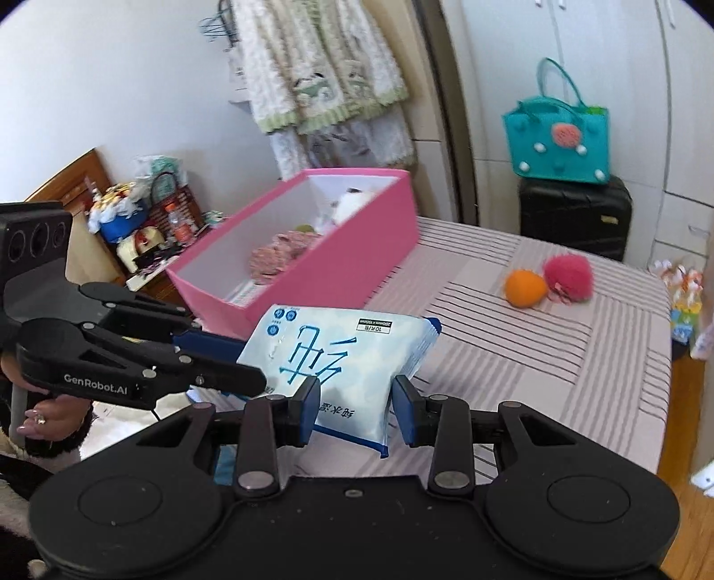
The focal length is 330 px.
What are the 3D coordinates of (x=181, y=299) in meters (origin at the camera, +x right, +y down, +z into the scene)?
(-0.648, -0.040, 1.146)

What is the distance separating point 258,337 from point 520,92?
3.530 feet

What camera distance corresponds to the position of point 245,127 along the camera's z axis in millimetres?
1410

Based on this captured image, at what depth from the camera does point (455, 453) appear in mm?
67

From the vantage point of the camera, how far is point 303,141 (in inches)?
41.21

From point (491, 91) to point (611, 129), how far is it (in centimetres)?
41.3

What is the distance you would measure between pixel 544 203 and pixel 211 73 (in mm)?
1492

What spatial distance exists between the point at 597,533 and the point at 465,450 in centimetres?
3.8

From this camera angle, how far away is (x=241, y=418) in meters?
0.09

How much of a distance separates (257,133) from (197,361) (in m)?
1.65

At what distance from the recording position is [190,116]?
47.35 inches

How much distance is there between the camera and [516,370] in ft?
0.93

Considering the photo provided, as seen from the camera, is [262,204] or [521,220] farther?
[521,220]

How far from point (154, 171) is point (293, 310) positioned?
130.2 centimetres

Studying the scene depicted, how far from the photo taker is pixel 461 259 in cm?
42.6

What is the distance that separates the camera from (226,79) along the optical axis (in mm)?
1225

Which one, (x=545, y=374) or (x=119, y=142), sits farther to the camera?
(x=119, y=142)

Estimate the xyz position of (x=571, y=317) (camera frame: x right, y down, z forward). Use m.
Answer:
(0.238, 0.008, 0.305)

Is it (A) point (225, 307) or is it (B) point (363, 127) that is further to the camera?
(B) point (363, 127)

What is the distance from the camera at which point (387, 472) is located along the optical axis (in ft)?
0.82

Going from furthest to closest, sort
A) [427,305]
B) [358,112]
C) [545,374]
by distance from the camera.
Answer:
[358,112] > [427,305] > [545,374]

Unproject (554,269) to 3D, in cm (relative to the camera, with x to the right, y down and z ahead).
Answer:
(22.6, -4.5, 32.4)

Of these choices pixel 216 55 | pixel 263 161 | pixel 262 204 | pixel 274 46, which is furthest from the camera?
pixel 263 161
